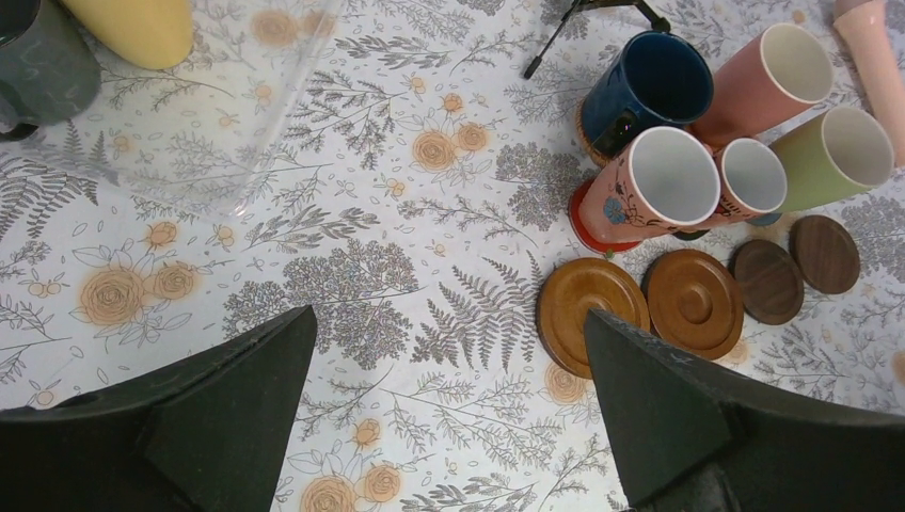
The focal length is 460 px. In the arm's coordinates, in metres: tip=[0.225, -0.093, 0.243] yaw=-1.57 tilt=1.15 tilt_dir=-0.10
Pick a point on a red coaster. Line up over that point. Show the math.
Red coaster: pixel (601, 248)
Spot straight below the gripper: (382, 359)
Gap right in the picture ~ 0.201 m
Gap up in the picture ~ 0.107 m
Picture right, in the arm's axes = (cos(yaw), sin(yaw)) = (cos(-1.57), sin(-1.57)) = (0.001, -1.000)
Picture up, in the arm's axes = (-sin(yaw), cos(yaw)) = (1.000, 0.001)
Move = gap right * picture right + gap up * picture up = 0.201 * (0.001, -1.000) + 0.107 * (1.000, 0.001) = (0.107, -0.201) m
Goal = tip + move = (0.225, -0.093) + (0.107, -0.201) = (0.332, -0.294) m
Length of the move = sqrt(0.107**2 + (-0.201)**2) = 0.228 m
Lined up already (within 0.02 m)? 0.228 >= 0.02, so no
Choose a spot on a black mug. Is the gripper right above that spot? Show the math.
Black mug: pixel (48, 64)
Spot straight below the gripper: (382, 359)
Gap right in the picture ~ -0.238 m
Gap up in the picture ~ 0.185 m
Picture right, in the arm's axes = (cos(yaw), sin(yaw)) = (cos(-1.57), sin(-1.57)) = (0.001, -1.000)
Picture up, in the arm's axes = (-sin(yaw), cos(yaw)) = (1.000, 0.001)
Move = gap right * picture right + gap up * picture up = -0.238 * (0.001, -1.000) + 0.185 * (1.000, 0.001) = (0.185, 0.238) m
Goal = tip + move = (0.225, -0.093) + (0.185, 0.238) = (0.410, 0.145) m
Length of the move = sqrt(0.185**2 + 0.238**2) = 0.301 m
Lined up (within 0.02 m)? 0.301 >= 0.02, so no
